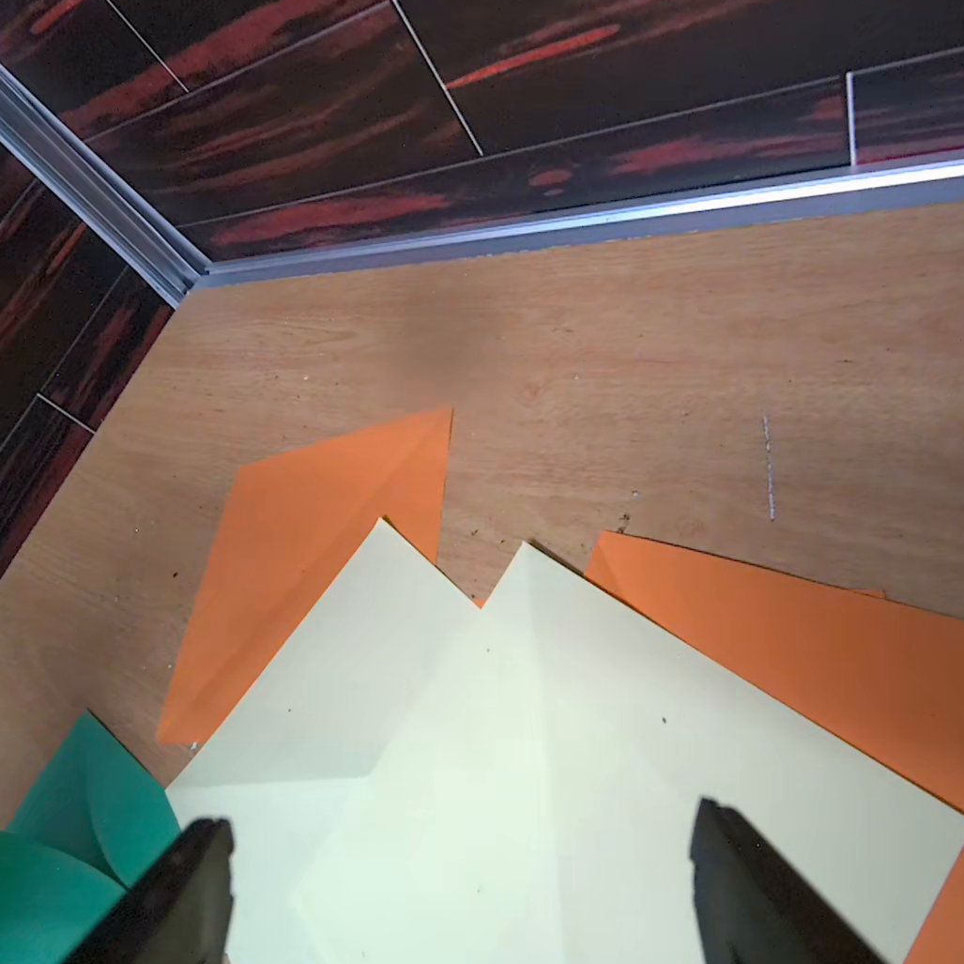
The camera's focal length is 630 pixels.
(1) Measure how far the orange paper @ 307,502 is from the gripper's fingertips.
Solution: roughly 0.345 m
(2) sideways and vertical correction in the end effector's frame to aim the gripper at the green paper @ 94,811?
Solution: 0.216 m left and 0.247 m down
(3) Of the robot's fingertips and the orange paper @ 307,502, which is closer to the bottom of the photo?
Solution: the robot's fingertips
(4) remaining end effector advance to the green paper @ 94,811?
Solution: roughly 0.196 m
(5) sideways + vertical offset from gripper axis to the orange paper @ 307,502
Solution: 0.096 m left and 0.110 m down
